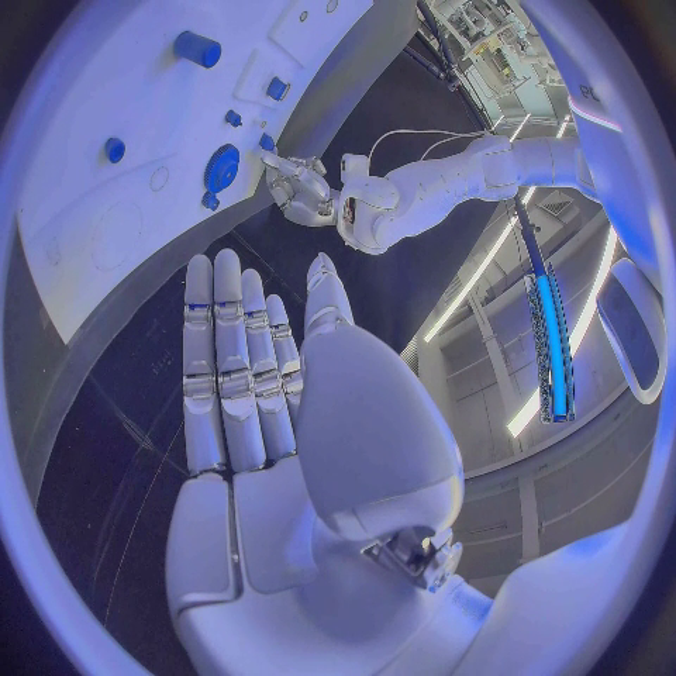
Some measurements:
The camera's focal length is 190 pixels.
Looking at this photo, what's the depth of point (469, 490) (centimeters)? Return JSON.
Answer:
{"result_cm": 128.5}
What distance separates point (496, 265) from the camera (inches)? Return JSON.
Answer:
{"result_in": 90.8}
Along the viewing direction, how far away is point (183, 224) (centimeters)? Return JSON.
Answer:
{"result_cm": 20.7}
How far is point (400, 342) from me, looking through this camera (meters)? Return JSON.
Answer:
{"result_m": 1.405}
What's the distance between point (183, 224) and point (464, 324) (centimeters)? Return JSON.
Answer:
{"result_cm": 310.5}
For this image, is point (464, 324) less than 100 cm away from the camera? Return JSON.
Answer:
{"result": false}
